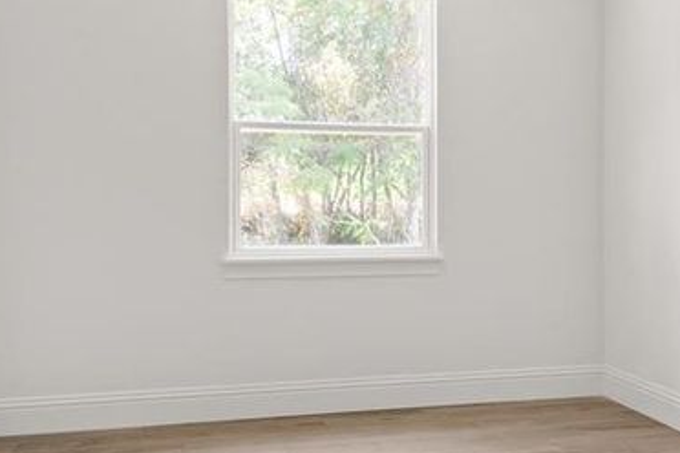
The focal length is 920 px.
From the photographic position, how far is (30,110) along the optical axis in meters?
4.51

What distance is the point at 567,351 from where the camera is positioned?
5063mm

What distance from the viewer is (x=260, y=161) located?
4.81 metres

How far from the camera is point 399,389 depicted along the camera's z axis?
490 centimetres

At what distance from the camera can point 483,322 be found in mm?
4978

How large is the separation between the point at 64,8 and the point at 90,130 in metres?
0.59

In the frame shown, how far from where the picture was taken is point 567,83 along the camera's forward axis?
5.00 m

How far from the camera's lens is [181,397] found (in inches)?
185

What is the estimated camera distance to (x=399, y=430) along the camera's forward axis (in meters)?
4.46

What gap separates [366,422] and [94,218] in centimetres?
166

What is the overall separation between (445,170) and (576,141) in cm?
79

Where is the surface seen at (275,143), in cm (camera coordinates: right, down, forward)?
(-32, -43, 481)

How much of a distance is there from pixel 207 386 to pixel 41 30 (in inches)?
74.6

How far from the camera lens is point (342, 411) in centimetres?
482

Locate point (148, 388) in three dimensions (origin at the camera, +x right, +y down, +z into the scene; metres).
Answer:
(-0.92, 0.79, 4.66)

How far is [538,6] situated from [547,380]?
2.08 metres

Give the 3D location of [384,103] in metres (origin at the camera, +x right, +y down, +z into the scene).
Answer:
(0.25, -0.66, 4.91)

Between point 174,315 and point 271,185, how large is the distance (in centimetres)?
81
